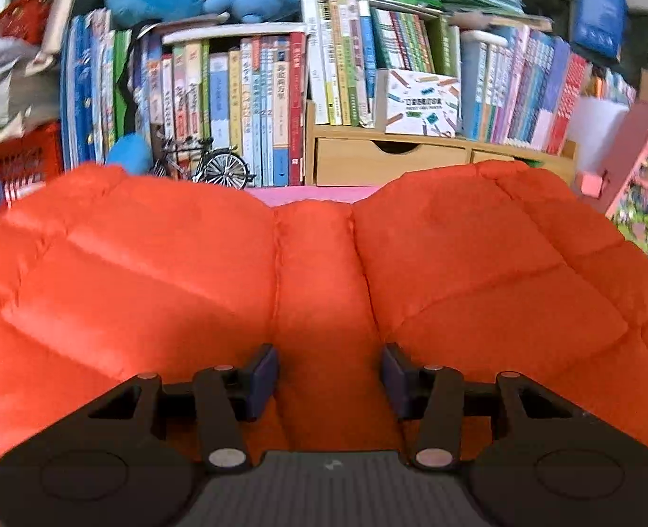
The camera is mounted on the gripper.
- At what distance from the camera does point (436,164) appear?
- 48.4cm
- The bookshelf @ (257,105) — depth?
- 45.4cm
- Which is closer: point (500,306), the model bicycle @ (210,164)?
- Point (500,306)
- How far is it from the bookshelf @ (257,105) over to point (354,45)?
- 17.2cm
- I'm trying to tell which is farther from the camera, point (427,302) or point (589,138).
- Point (589,138)
- dist the model bicycle @ (210,164) to point (436,164)?
- 32.2cm
- How far away from the viewer does point (160,29) sit?
- 36.4cm
